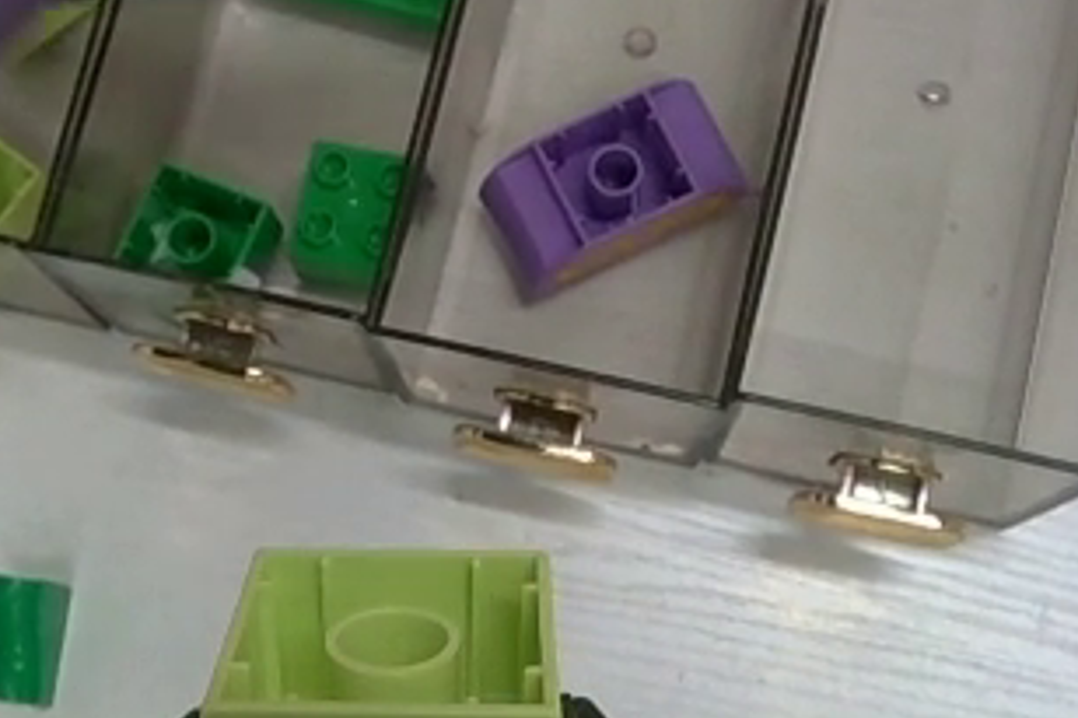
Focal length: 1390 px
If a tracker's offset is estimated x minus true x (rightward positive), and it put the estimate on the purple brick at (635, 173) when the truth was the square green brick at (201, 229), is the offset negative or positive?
positive
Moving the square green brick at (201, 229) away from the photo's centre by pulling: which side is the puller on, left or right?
left
